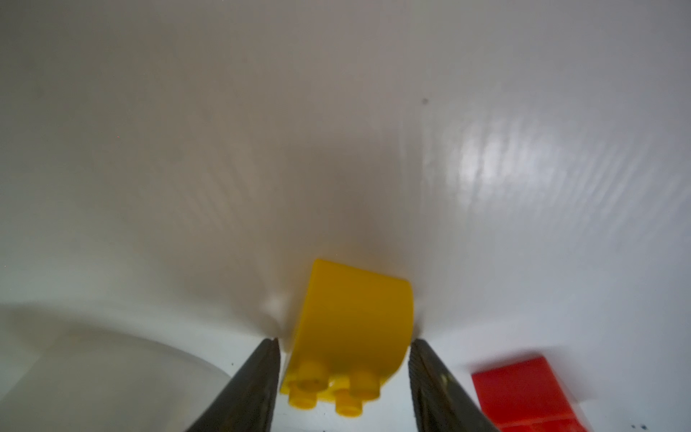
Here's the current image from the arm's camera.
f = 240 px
- Distance of the surface at (x=223, y=337) from the lens? Measure in centimetres. Format: JSON
- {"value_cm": 10.3}
- What is the distance between the camera and the surface at (x=350, y=371)? Measure in centimetres. Format: JSON
- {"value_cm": 6.7}
- Say which is more distant from the camera: the surface at (x=446, y=153) or the surface at (x=396, y=298). Format: JSON
- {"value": "surface at (x=396, y=298)"}
